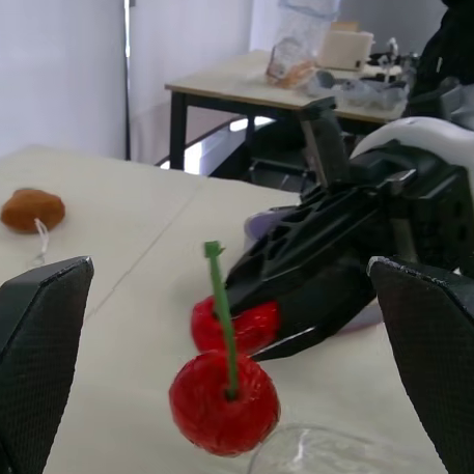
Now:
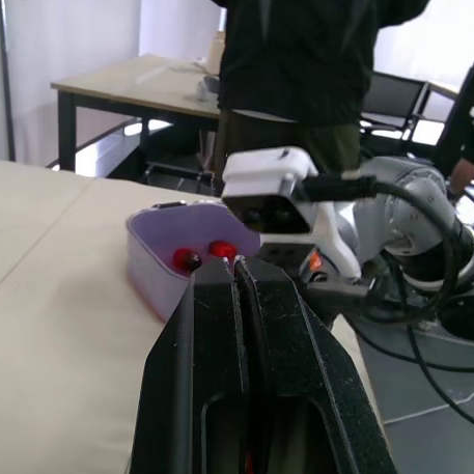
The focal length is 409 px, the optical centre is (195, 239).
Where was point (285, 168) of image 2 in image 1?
moved
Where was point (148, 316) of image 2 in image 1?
hidden
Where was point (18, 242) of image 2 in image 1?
[140, 239]
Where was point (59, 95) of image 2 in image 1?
[172, 96]
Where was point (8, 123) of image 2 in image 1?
[126, 124]
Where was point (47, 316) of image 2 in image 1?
[167, 311]
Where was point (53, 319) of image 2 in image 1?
[173, 315]
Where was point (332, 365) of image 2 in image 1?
on the gripper
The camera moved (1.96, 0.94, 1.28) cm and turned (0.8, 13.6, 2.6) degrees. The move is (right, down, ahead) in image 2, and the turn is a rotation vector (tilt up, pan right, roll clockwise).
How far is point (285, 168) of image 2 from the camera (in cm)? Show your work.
In image 1: it moved, so can't triangulate
Estimated depth ≈ 19.1 cm
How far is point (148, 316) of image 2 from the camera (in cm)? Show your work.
In image 1: hidden, so can't triangulate
Estimated depth ≈ 42.1 cm
